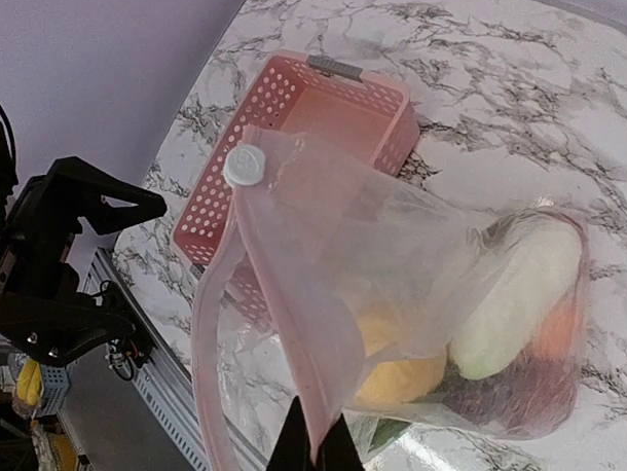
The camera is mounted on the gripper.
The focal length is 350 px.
Looking at this photo, what's the depth of the spot at x=115, y=289? [centimetres]
Around 63.6 cm.
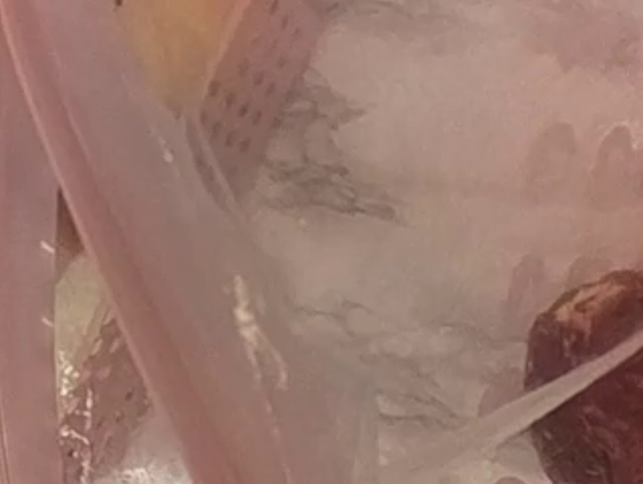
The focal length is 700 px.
Looking at this photo, what's the depth of the spot at x=571, y=194? [centimetres]
Around 29.4 cm.
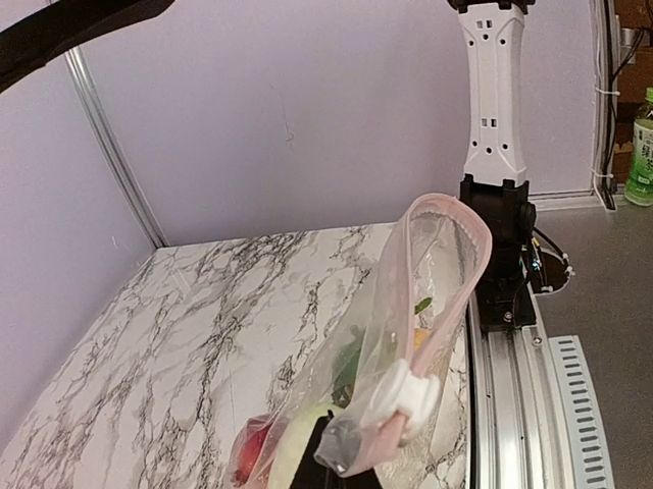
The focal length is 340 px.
Looking at this photo, what's the depth of the spot at x=355, y=471? [centimetres]
Around 6.4 cm.
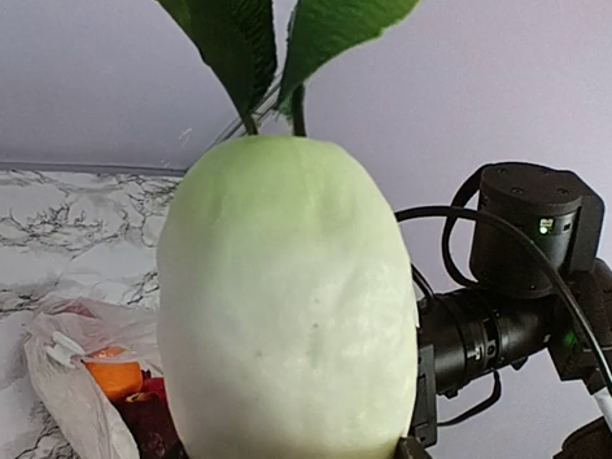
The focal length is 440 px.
Looking at this photo, what's the depth of the spot at x=262, y=211? [centimetres]
Around 6.9 cm.
